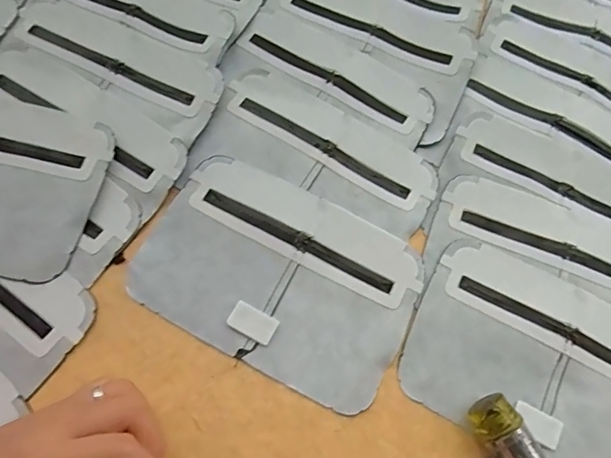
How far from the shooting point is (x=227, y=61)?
0.365 meters

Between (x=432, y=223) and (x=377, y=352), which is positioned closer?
(x=377, y=352)

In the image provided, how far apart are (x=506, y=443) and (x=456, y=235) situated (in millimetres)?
145

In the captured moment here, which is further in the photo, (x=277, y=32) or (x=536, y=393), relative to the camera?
(x=277, y=32)

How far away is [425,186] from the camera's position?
13.51 inches

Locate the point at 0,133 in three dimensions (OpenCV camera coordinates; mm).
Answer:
(-229, -72, 319)

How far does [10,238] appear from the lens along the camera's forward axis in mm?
297

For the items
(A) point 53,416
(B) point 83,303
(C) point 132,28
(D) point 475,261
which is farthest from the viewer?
(C) point 132,28

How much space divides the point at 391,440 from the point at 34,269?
26.8 cm

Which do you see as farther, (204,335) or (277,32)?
(277,32)

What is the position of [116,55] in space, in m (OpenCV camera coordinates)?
(-0.159, -0.147, 0.359)

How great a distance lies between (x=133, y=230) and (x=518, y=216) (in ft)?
0.979

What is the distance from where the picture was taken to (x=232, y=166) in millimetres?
335

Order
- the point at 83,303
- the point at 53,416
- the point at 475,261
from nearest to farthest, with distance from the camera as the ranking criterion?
the point at 53,416, the point at 83,303, the point at 475,261

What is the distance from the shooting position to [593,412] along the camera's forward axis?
0.294 meters

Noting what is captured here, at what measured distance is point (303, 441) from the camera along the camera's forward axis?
27.6 cm

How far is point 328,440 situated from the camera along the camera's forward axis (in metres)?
0.277

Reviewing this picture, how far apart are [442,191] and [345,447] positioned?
20.4cm

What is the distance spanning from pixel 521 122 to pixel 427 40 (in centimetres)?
11.2

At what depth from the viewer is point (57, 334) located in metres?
0.283

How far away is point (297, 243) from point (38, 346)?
0.608ft

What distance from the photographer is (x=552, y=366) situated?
30.1 centimetres

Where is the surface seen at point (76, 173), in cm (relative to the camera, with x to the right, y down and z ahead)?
(-17.0, -4.2, 31.5)
